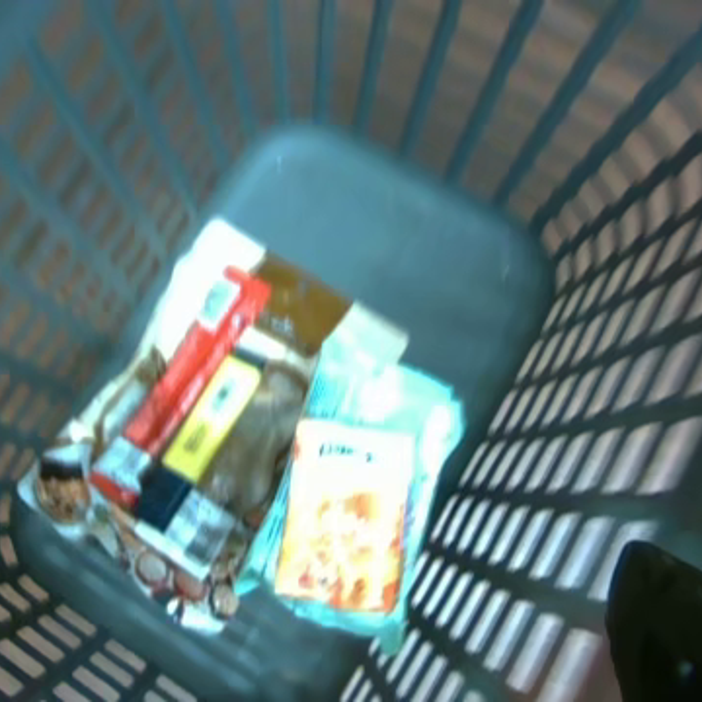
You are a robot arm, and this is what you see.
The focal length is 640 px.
Question: hand lined up w/ the pale green packet to within 2 in? Write 1 for yes and 0 for no.
Answer: 0

Question: Along the gripper's pointing direction, how far is the fingertip plane from the pale green packet? Use a full sentence.
Answer: The approach-axis offset between the TCP and the pale green packet is 7.4 in.

